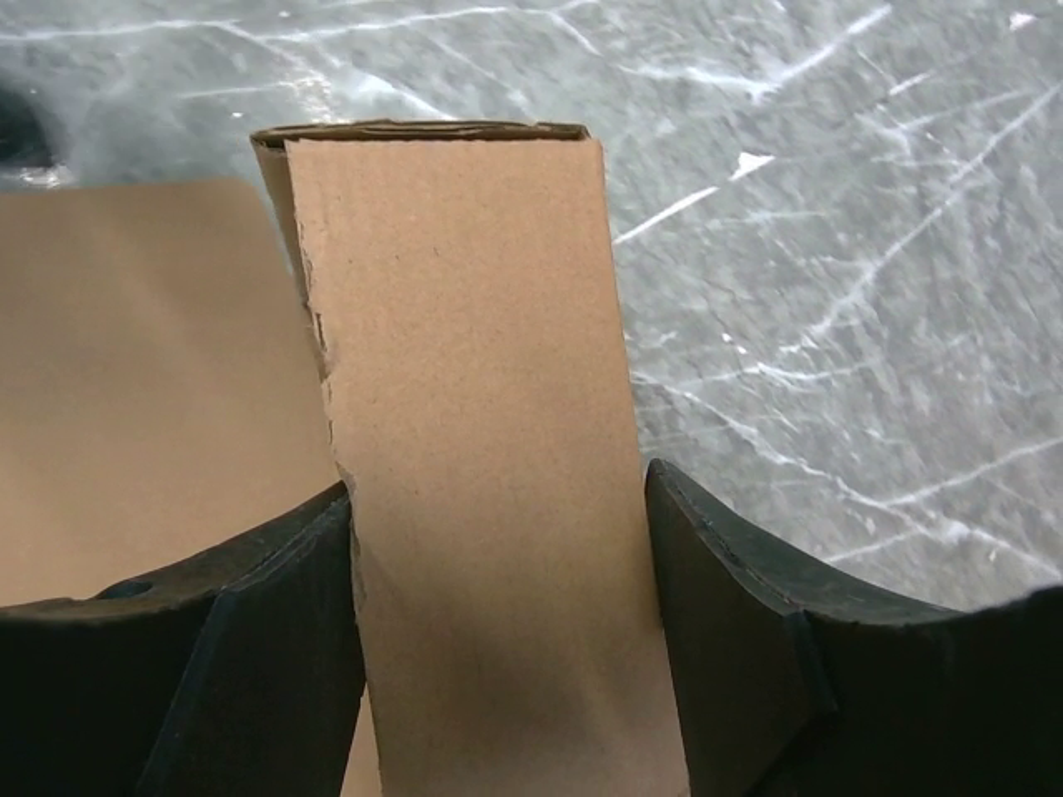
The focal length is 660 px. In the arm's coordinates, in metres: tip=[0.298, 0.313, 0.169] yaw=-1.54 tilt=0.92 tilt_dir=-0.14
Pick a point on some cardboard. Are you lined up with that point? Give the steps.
Cardboard: at (452, 241)
Going straight down, the gripper lands at: (520, 475)
Offset right in the picture ≈ -0.018 m
Offset up in the picture ≈ 0.047 m
Picture right, in the arm's axes = (cos(yaw), sin(yaw)) = (cos(-1.54), sin(-1.54)) = (0.031, -1.000)
Picture up, in the arm's axes = (-sin(yaw), cos(yaw)) = (1.000, 0.031)
Move = offset right · picture right + offset up · picture up = -0.018 · (0.031, -1.000) + 0.047 · (1.000, 0.031) = (0.046, 0.019) m
Goal = tip + move = (0.298, 0.313) + (0.046, 0.019) = (0.344, 0.332) m
Distance to move = √(0.046² + 0.019²) = 0.050 m
Lined up (within 0.02 m)? 0.050 ≥ 0.02, so no
